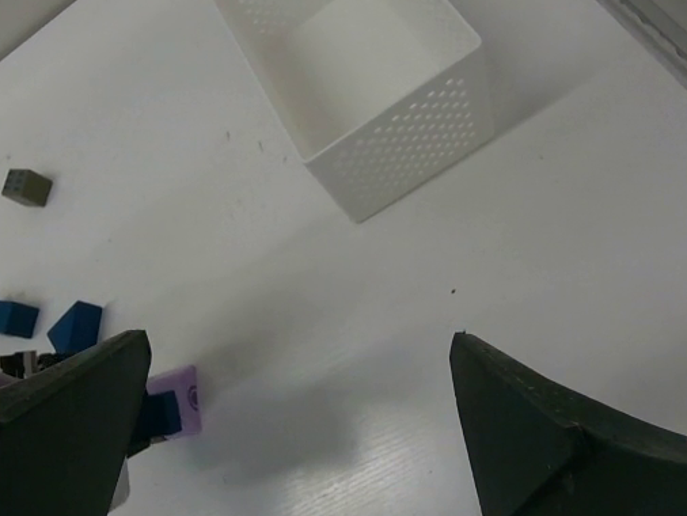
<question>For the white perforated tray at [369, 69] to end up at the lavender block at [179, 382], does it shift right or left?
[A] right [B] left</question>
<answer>[B] left</answer>
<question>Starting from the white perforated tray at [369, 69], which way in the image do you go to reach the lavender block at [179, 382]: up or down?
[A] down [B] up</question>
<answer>[A] down</answer>
